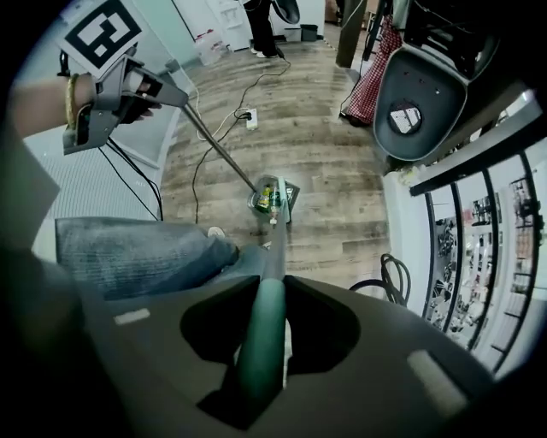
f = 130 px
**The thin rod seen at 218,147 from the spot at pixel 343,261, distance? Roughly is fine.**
31 inches

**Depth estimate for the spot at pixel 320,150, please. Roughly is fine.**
30 inches

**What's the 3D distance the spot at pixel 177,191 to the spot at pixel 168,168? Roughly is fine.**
11 inches

